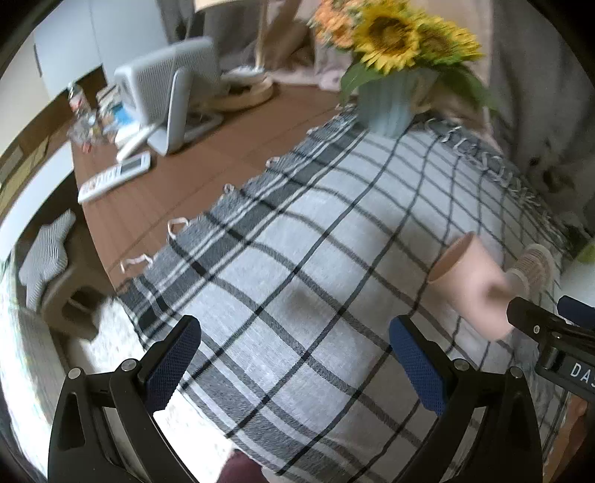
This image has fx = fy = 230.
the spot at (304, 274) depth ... 22.5 centimetres
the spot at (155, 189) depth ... 29.3 centimetres
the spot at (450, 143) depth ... 36.6 centimetres
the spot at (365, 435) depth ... 14.7 centimetres
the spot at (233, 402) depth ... 16.3 centimetres
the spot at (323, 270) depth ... 22.8 centimetres
